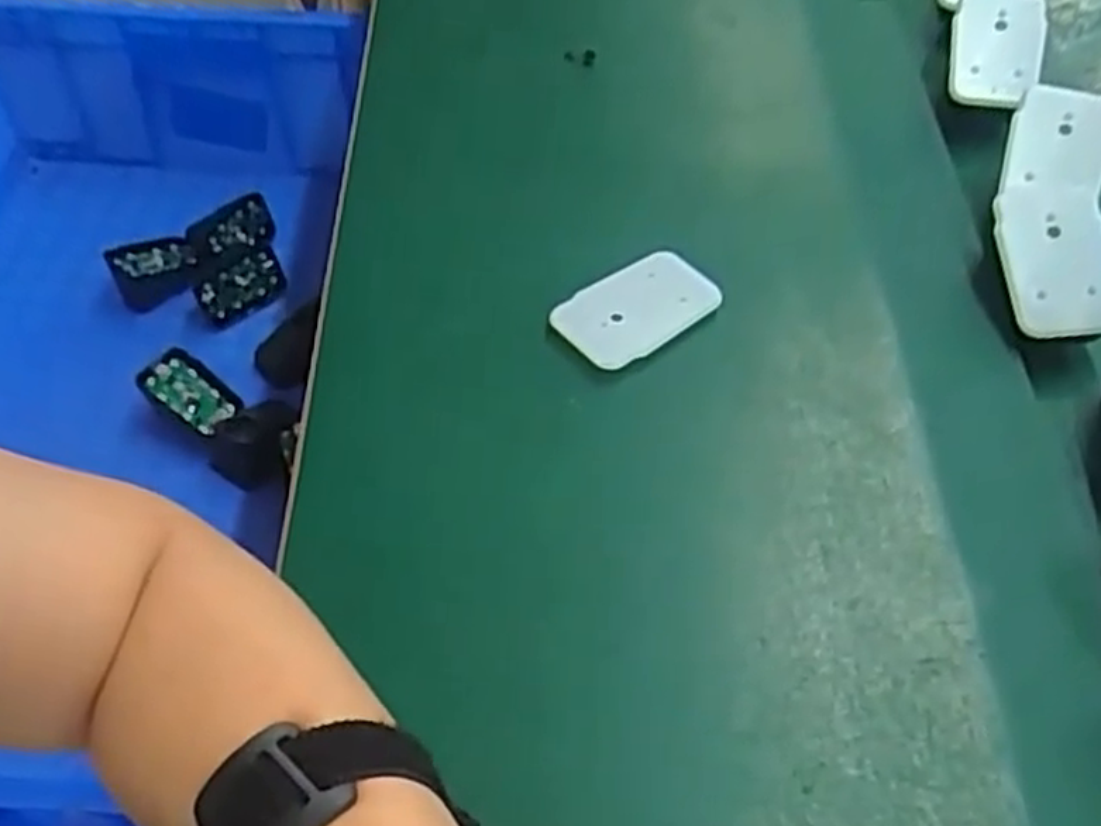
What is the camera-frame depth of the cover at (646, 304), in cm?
43.6
